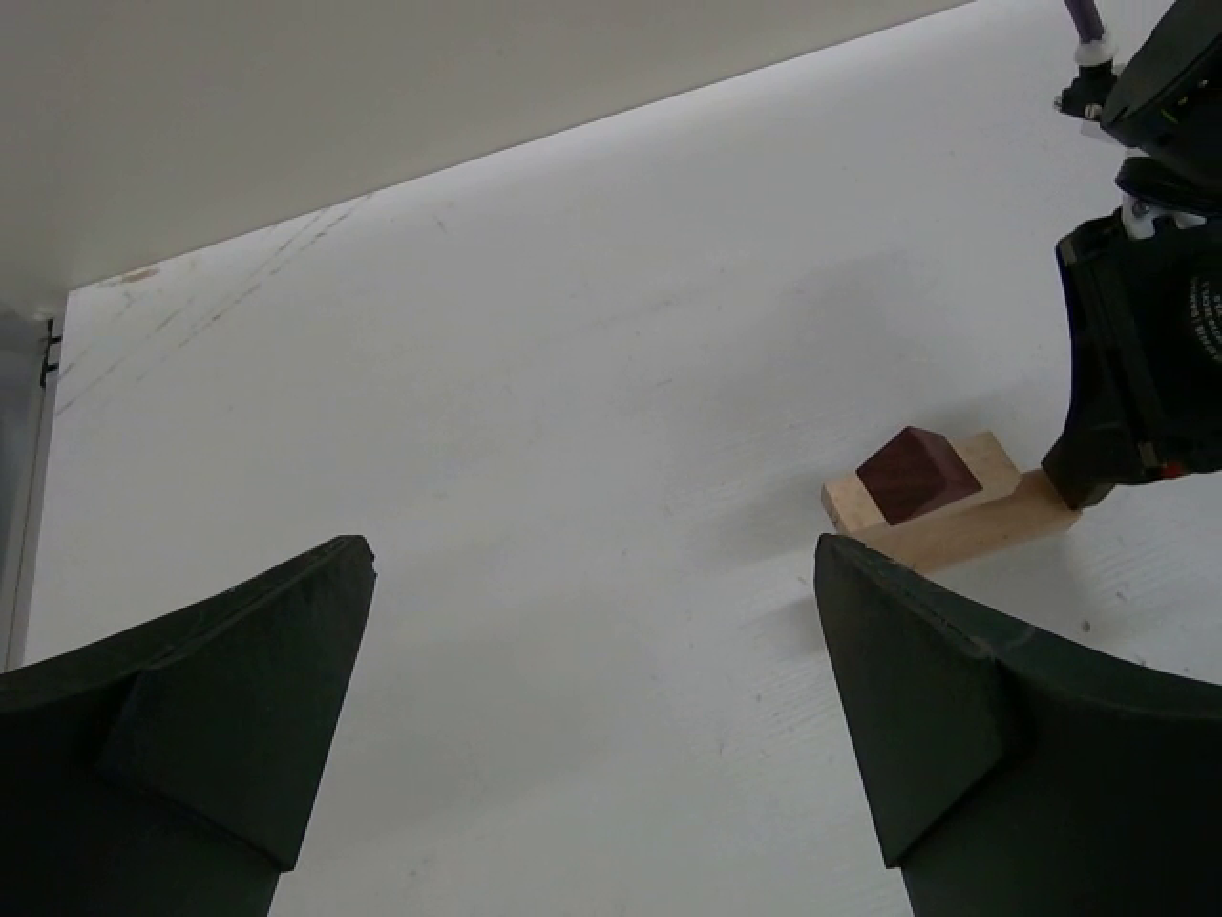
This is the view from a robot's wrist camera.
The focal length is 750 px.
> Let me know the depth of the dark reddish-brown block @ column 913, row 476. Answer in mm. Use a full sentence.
The z-distance from the camera to the dark reddish-brown block @ column 913, row 476 is 291 millimetres.
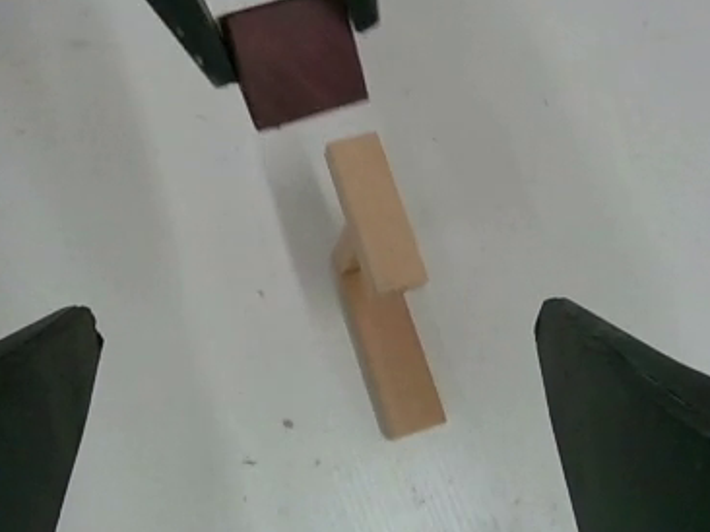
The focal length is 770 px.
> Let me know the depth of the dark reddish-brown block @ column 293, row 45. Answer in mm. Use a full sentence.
The z-distance from the camera to the dark reddish-brown block @ column 293, row 45 is 185 millimetres.
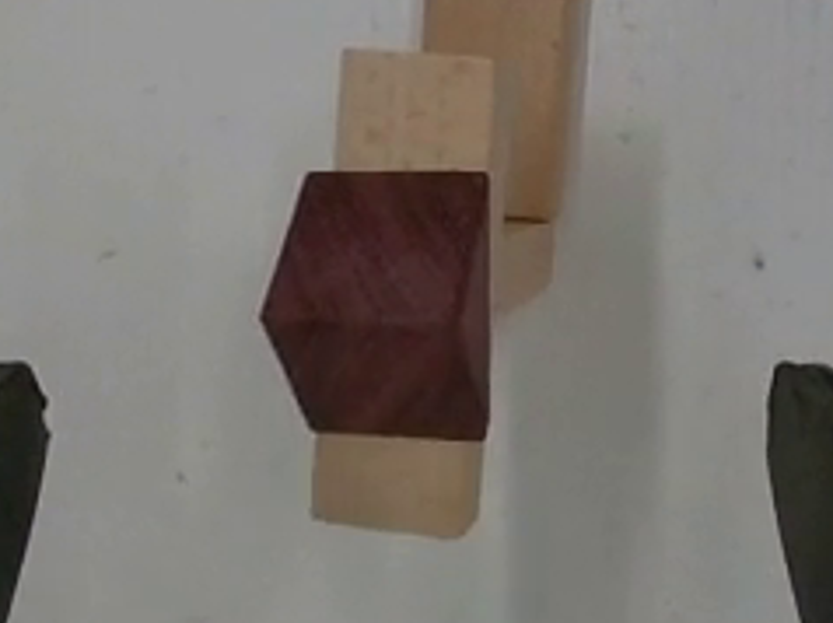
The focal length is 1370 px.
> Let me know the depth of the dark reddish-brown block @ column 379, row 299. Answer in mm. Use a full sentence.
The z-distance from the camera to the dark reddish-brown block @ column 379, row 299 is 195 millimetres.
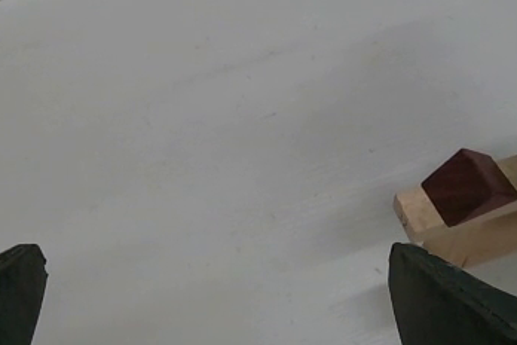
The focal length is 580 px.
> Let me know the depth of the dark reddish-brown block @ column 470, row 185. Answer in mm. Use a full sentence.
The z-distance from the camera to the dark reddish-brown block @ column 470, row 185 is 285 millimetres.
